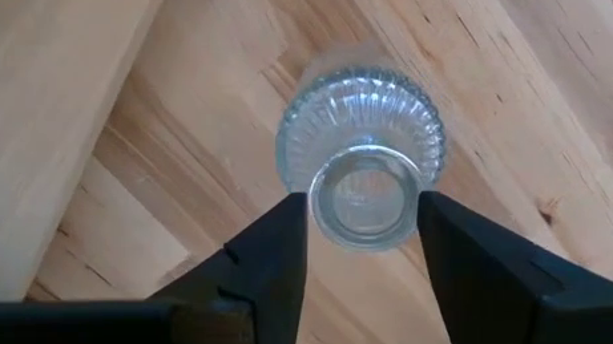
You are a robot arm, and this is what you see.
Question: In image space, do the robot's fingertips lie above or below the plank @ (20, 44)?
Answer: below

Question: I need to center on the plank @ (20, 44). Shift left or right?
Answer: left

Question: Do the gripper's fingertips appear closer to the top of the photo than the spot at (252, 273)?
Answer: yes

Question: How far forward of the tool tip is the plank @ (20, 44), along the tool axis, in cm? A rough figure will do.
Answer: 9

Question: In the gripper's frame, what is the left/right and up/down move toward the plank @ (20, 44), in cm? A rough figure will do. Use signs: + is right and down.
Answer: -14, -3

